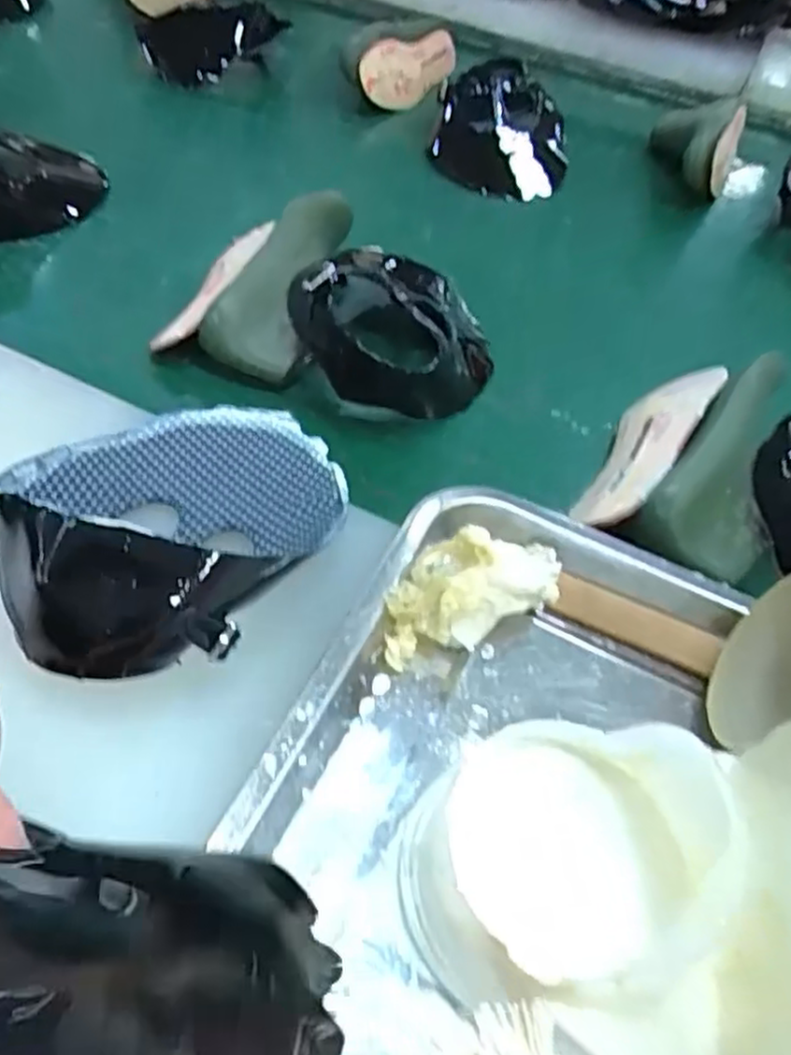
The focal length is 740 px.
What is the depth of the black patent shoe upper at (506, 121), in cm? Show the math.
Endpoints: (502, 57), (502, 199)
Physical size ≈ 14.4 cm
Size in pixels = 199 − 57 = 142 px
Distance from the camera = focal length × physical size ÷ size in pixels = 740 × 14.4 ÷ 142 = 75.0 cm
